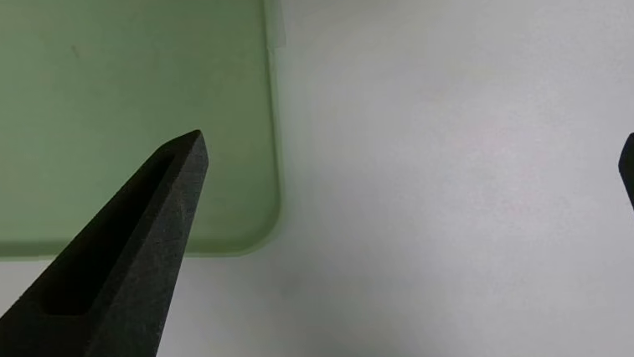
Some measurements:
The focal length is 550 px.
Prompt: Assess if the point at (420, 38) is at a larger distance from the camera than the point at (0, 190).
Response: nope

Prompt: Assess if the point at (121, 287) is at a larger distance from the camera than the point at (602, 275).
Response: nope

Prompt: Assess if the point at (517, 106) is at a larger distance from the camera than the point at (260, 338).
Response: nope

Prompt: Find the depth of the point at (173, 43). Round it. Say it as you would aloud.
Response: twelve inches

